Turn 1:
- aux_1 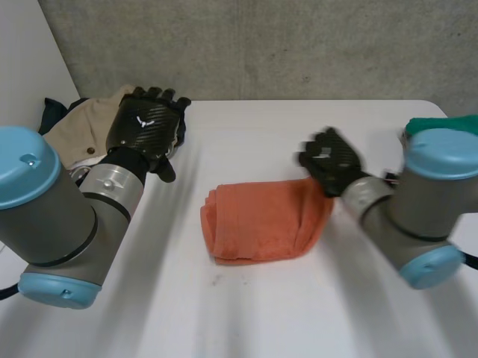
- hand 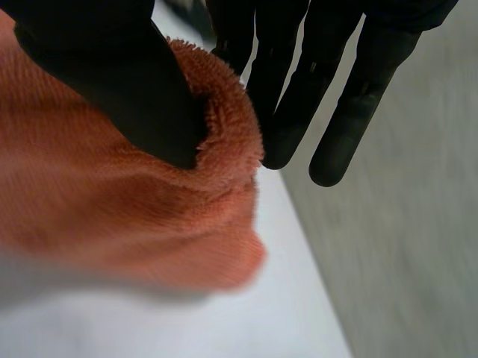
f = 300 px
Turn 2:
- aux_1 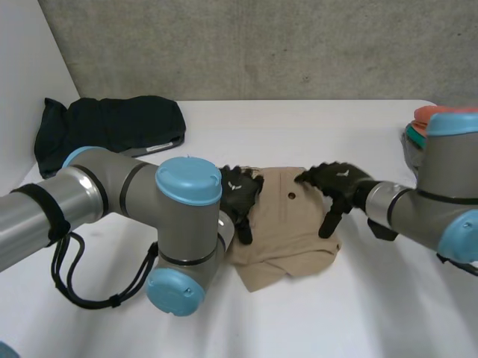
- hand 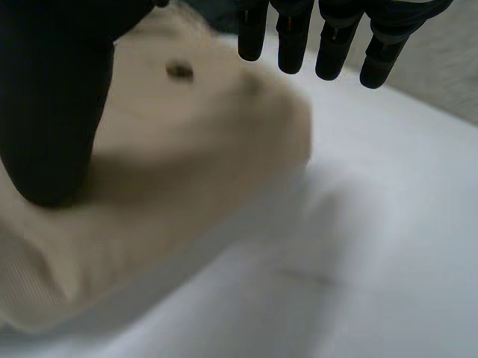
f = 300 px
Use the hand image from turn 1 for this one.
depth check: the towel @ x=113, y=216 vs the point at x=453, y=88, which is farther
the point at x=453, y=88
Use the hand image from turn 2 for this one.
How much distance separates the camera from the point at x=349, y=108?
Somewhere near 385 mm.
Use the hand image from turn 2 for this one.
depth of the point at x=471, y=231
Close to 227 mm.
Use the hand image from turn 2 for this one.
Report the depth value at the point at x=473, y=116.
Around 490 mm.
